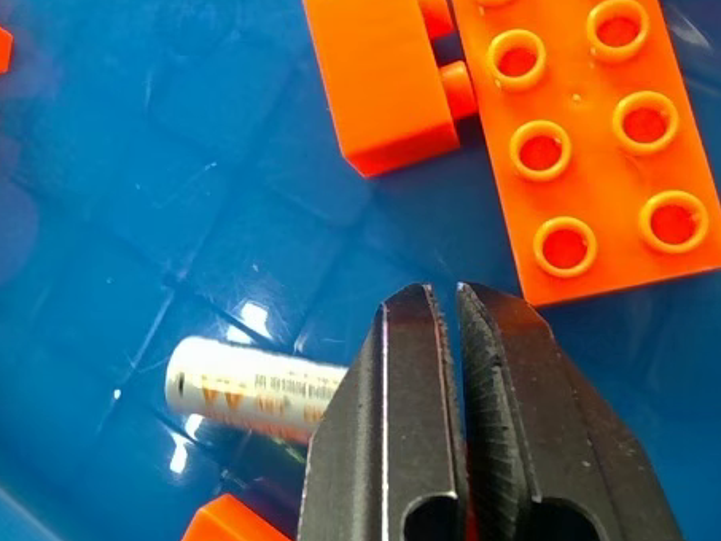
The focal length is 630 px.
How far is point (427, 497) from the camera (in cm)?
5.7
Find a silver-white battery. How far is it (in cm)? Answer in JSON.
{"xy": [247, 387], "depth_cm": 11.0}
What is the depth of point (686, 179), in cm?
9.1
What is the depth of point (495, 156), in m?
0.100
